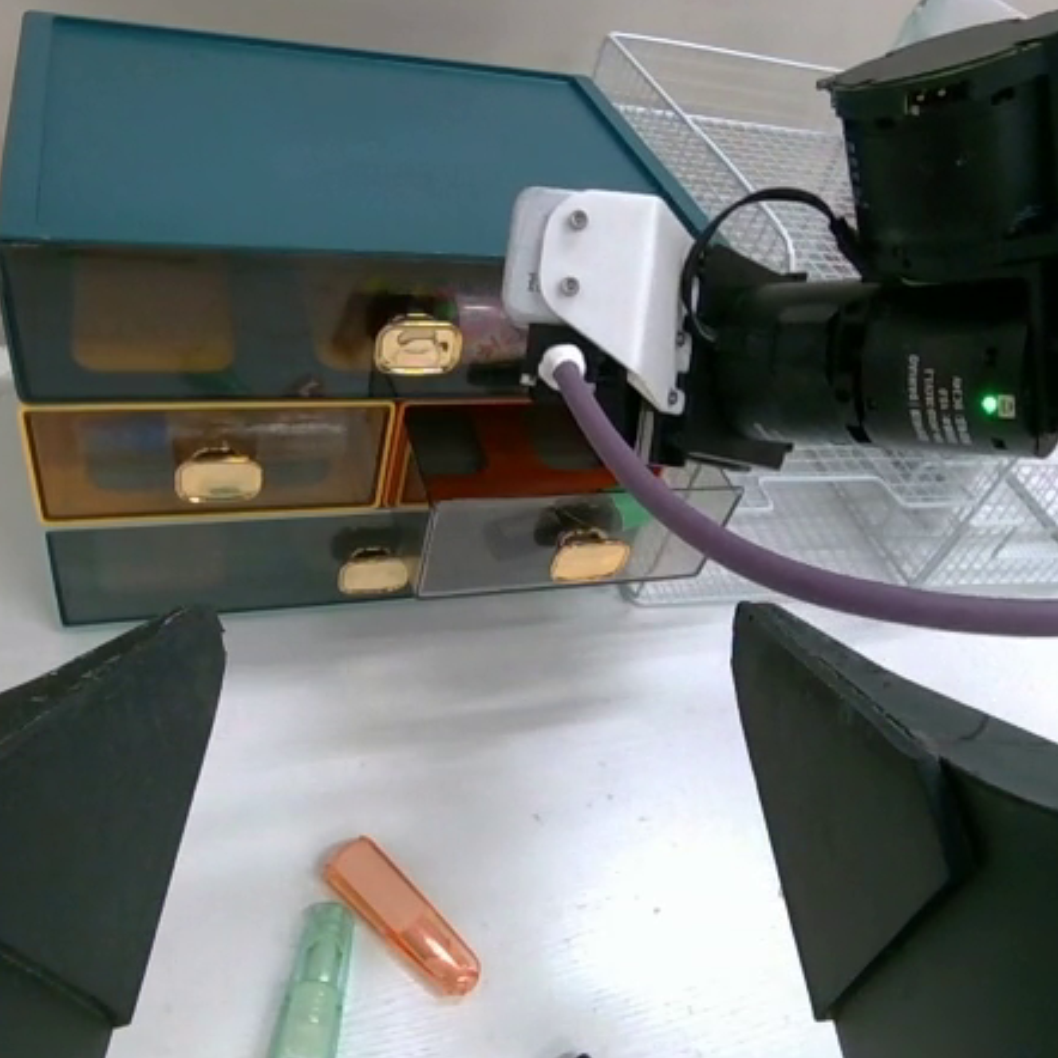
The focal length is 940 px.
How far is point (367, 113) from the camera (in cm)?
48.3
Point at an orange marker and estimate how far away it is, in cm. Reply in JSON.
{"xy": [403, 915], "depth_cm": 41.4}
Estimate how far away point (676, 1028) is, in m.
0.42
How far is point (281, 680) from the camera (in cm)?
50.1
